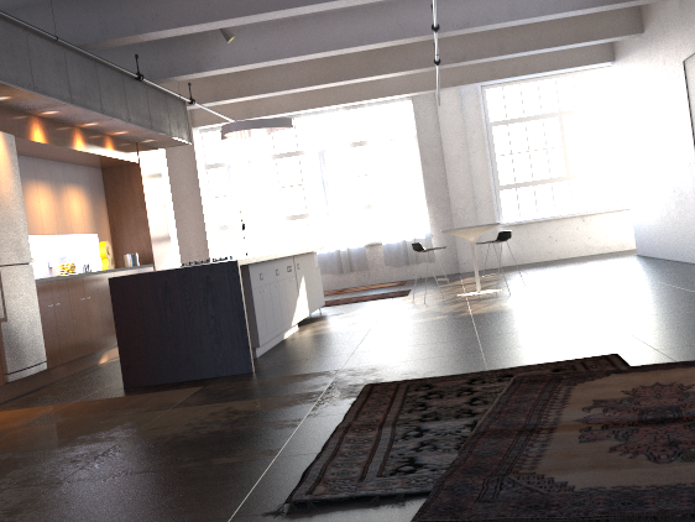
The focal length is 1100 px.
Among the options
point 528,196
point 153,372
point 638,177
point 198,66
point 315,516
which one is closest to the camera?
point 315,516

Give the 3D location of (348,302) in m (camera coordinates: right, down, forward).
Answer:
(0.01, 0.66, 17.49)

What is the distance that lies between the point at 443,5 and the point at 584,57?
6.25m

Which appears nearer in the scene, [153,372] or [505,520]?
[505,520]

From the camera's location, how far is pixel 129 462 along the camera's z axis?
18.7ft

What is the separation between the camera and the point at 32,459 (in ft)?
20.4

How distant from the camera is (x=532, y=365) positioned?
7251mm

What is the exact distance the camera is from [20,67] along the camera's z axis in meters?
9.57

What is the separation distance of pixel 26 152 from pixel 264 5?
3061mm

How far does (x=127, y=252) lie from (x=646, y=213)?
8857mm

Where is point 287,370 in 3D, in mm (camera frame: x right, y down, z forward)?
(-496, 903, 9011)

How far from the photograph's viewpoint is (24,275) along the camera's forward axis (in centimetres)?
1010

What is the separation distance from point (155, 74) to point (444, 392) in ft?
30.2

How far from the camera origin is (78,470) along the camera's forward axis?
5.65 m

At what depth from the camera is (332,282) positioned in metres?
22.9

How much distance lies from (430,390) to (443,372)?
2.97 feet

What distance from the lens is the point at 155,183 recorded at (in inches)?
610

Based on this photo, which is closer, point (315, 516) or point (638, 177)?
point (315, 516)

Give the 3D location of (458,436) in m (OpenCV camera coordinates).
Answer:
(0.51, 0.81, 5.11)

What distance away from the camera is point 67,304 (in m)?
11.3

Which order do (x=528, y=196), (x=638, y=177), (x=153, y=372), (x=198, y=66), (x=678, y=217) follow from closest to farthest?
1. (x=153, y=372)
2. (x=198, y=66)
3. (x=678, y=217)
4. (x=638, y=177)
5. (x=528, y=196)

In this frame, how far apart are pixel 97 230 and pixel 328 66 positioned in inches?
194

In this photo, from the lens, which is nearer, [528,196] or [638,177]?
[638,177]
